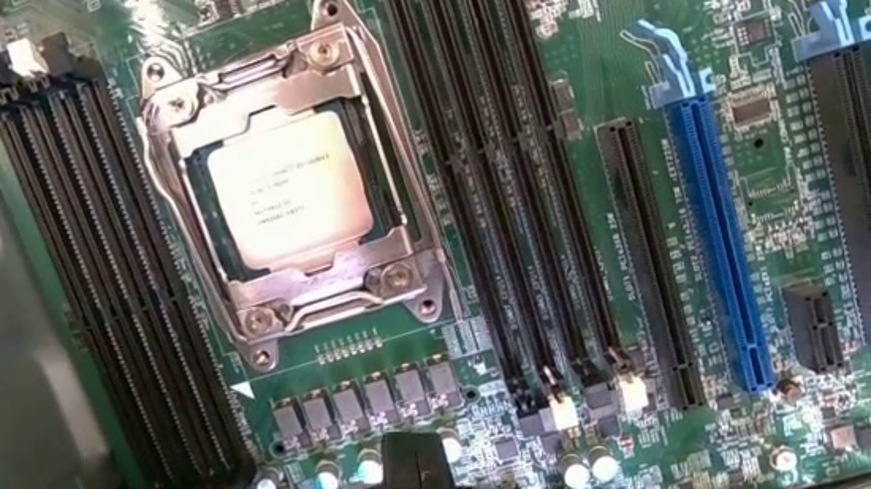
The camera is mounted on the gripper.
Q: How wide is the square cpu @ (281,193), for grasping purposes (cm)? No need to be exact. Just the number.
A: 4
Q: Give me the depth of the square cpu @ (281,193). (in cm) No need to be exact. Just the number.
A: 19
